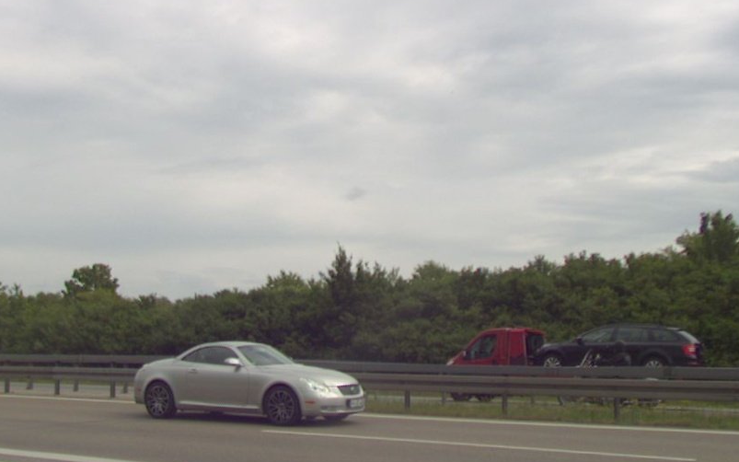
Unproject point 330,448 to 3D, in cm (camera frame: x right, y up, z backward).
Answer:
(-51, -276, -1183)

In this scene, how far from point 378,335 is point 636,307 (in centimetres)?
1056

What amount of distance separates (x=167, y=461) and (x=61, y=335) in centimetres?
4319

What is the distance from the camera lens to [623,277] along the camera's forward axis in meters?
37.9

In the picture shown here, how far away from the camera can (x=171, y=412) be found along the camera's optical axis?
15622 mm

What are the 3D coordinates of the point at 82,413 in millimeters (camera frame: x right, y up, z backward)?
(-5743, -3531, -17654)

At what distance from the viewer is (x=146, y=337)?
46470 mm

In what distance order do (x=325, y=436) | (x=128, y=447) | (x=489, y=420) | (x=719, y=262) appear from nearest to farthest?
(x=128, y=447) < (x=325, y=436) < (x=489, y=420) < (x=719, y=262)

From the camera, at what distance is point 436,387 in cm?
1746

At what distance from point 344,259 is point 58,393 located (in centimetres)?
2568

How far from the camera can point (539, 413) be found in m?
17.9

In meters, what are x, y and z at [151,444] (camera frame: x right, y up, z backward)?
(-2.92, -2.78, -11.88)

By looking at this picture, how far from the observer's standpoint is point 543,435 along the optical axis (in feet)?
44.9

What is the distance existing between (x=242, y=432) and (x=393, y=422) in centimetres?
333

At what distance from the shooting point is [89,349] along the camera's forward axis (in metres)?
47.6

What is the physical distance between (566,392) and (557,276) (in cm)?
2552

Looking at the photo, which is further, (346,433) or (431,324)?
(431,324)

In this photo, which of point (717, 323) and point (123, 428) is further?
point (717, 323)

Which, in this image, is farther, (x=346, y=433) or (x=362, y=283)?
(x=362, y=283)

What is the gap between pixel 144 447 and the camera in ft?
38.2

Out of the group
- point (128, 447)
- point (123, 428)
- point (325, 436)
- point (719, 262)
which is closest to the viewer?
point (128, 447)

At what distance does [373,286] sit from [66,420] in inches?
1036

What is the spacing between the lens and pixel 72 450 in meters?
11.1
